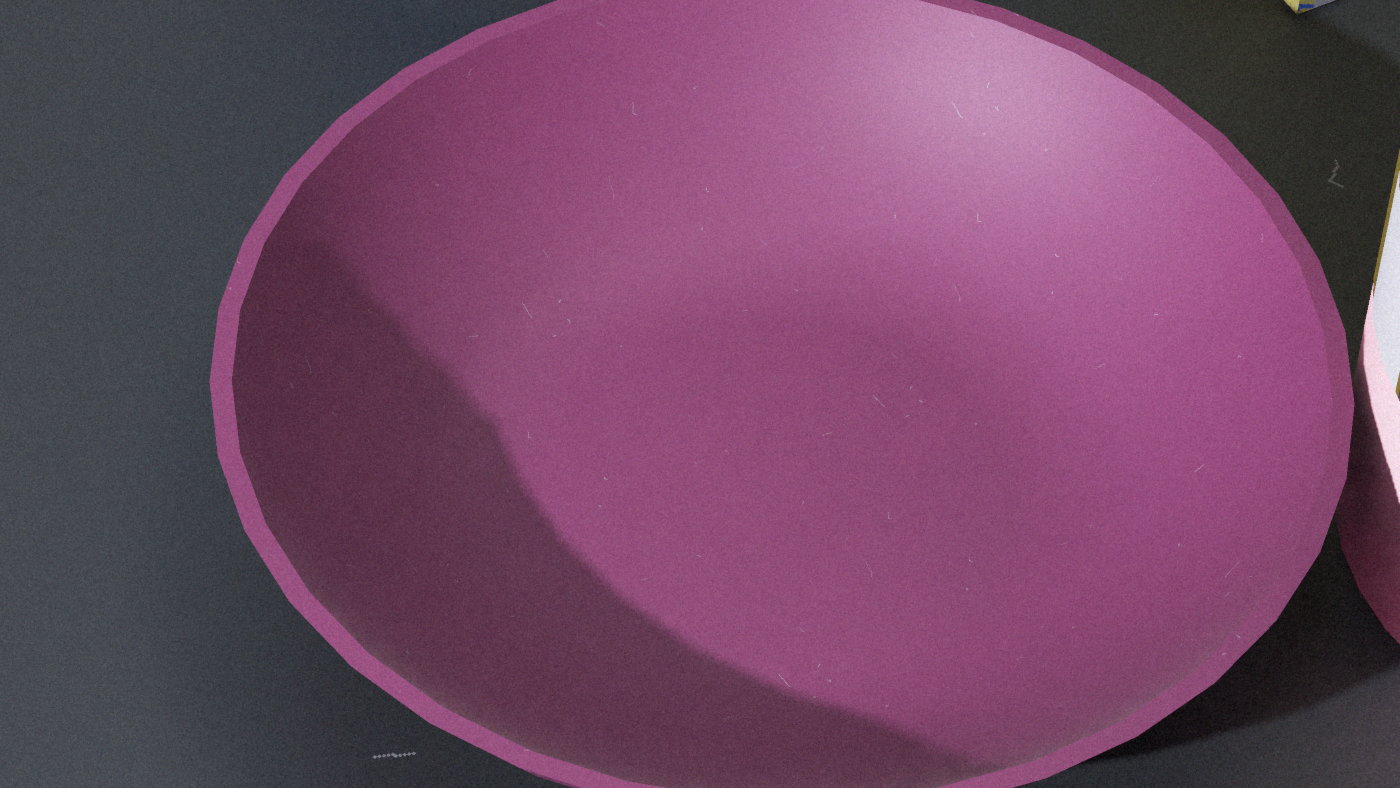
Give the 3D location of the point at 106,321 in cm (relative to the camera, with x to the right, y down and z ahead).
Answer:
(-8.8, -1.1, 60.5)

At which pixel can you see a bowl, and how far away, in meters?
[782,394], 0.592 meters

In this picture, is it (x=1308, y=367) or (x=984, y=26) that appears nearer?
(x=1308, y=367)

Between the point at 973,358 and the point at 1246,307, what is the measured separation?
4.3 centimetres

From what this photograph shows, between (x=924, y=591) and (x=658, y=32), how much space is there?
0.10 meters

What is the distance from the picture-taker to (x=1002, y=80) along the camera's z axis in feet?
1.98

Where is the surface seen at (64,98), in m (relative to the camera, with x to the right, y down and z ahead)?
(-0.099, -0.046, 0.636)

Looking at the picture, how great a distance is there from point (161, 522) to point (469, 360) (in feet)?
0.17

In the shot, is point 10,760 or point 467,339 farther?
point 467,339

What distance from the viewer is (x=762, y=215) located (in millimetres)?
610

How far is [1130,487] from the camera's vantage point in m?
0.58

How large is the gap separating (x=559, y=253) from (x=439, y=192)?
0.02 metres

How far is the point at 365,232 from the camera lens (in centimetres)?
58.6

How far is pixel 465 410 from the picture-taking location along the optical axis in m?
0.59

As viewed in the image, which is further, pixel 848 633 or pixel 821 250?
pixel 821 250

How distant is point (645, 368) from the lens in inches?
23.41

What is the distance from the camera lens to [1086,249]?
23.52 inches

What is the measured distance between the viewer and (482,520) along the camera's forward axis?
57.5 centimetres
